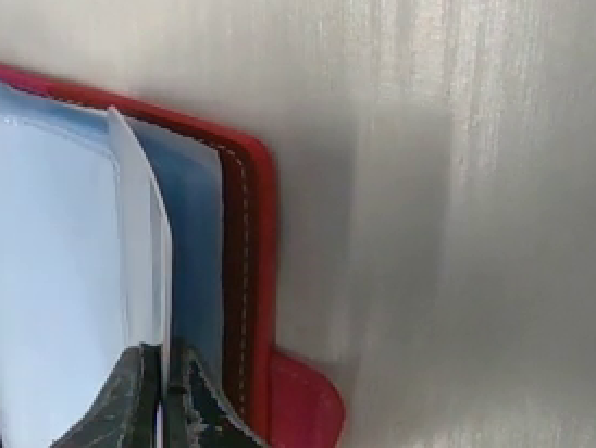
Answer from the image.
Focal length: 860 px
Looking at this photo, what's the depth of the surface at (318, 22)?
12.5 cm, roughly.

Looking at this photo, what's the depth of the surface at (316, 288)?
14.3 cm, roughly.

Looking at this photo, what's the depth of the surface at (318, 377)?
14.9 cm, roughly.

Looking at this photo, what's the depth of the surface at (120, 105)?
15.7 cm, roughly.

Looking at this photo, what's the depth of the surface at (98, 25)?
15.6 cm, roughly.

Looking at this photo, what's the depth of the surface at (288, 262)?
14.5 cm, roughly.

